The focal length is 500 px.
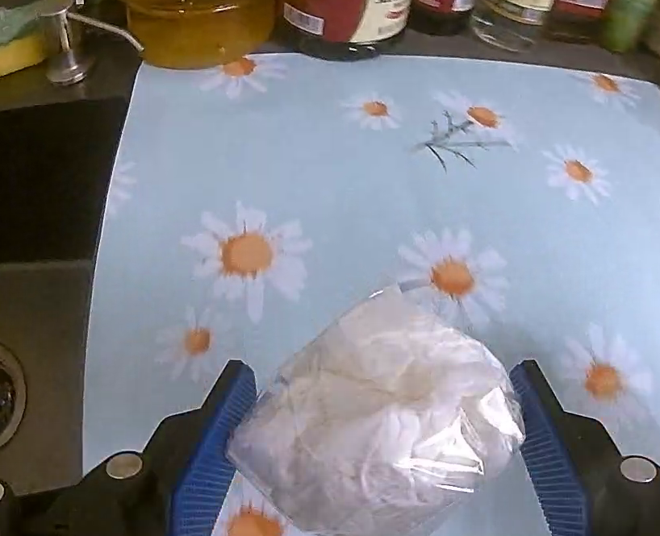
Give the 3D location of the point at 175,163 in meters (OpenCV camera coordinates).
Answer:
(-0.091, -0.060, 0.277)

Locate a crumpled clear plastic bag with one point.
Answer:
(383,432)

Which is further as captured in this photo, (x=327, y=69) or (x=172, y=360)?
(x=327, y=69)

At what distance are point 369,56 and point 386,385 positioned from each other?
30.2 cm

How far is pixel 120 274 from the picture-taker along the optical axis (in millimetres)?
239

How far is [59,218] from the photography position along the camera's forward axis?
1.283ft

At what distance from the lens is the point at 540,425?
95 mm

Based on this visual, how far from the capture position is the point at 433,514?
89 millimetres

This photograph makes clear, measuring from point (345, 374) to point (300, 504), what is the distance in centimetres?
2.8

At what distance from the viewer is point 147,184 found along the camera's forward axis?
0.877 feet

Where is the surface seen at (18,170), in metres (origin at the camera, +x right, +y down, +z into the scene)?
(-0.254, -0.074, 0.341)

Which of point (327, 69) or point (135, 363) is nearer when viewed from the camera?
point (135, 363)

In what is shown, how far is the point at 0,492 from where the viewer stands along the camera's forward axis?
70 millimetres

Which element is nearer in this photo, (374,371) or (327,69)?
(374,371)

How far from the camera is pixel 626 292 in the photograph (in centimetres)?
25.5

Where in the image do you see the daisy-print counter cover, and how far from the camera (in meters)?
[545,208], 0.283 meters

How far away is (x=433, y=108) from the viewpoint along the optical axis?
0.319 meters

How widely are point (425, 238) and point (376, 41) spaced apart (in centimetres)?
15.9

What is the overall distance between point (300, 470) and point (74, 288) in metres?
0.418
